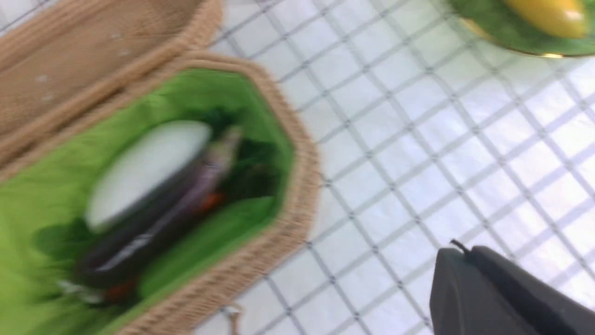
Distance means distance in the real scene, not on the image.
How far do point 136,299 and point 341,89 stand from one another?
270mm

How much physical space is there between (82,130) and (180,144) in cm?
7.0

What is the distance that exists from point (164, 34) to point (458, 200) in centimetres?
32.6

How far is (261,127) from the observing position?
34.1 centimetres

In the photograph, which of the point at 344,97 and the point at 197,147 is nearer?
the point at 197,147

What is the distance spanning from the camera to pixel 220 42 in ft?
1.476

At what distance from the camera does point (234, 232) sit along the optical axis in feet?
1.037

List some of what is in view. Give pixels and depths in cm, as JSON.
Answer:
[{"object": "carrot", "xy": [211, 203], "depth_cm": 33.9}]

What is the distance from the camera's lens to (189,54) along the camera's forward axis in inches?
12.24

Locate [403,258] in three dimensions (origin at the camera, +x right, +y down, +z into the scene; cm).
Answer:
(9.5, 7.9, 38.8)

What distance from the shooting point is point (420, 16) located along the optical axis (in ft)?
1.433

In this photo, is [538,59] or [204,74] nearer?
[204,74]

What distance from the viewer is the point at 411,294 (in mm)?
381

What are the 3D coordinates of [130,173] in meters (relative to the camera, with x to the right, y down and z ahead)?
(-0.133, 0.001, 0.331)

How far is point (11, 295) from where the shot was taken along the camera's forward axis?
1.067 feet

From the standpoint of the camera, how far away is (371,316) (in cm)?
37.9

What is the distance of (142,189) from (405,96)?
0.262 meters
